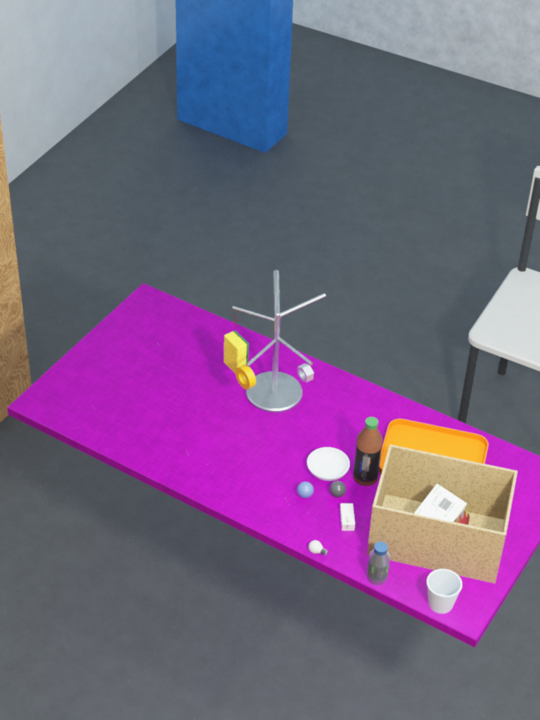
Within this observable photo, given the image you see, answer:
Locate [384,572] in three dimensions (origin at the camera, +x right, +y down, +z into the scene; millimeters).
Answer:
(258, 480, 3212)

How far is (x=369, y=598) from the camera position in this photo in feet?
13.736

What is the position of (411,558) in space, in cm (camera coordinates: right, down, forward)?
(32.5, 45.6, 327.0)

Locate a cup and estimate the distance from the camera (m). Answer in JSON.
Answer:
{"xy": [443, 590], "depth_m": 3.213}

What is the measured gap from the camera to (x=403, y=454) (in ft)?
10.930

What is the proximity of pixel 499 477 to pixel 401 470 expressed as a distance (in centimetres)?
23.1

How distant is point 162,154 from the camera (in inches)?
228.87

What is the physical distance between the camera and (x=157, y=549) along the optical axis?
169.21 inches

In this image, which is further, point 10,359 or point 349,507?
point 10,359

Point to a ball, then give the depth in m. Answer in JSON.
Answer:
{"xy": [337, 489], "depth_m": 3.403}

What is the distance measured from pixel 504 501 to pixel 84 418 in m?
1.067

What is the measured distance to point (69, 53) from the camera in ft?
18.692

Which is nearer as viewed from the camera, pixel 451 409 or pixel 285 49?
pixel 451 409

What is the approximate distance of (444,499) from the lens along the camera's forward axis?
3.286m

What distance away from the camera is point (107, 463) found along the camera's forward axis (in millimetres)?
3520

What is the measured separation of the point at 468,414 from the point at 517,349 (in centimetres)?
49.8

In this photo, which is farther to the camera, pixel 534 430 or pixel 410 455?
pixel 534 430

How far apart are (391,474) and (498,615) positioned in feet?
3.207

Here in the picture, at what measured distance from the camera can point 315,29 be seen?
658.2cm
